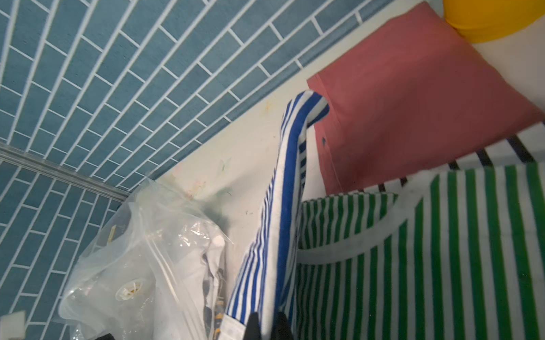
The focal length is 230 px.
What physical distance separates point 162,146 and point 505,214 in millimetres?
718

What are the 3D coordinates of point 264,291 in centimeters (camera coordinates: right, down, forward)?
(-0.3, 4.3, 8.3)

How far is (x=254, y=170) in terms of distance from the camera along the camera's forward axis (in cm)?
42.8

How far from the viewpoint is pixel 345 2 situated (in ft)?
1.313

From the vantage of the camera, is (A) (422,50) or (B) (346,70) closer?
(A) (422,50)

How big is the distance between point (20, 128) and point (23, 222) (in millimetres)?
250

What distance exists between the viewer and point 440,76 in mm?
251

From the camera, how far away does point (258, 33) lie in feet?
1.451

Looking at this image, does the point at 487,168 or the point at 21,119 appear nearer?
the point at 487,168

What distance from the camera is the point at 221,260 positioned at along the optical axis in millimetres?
363

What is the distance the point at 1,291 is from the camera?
54.8cm

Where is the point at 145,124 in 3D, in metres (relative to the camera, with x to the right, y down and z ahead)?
(-0.340, -0.110, 0.614)

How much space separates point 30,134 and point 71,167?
143 millimetres

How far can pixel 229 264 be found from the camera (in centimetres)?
36.1

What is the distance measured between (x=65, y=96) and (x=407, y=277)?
2.376 feet

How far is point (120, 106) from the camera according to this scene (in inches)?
22.18

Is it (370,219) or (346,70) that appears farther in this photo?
(346,70)
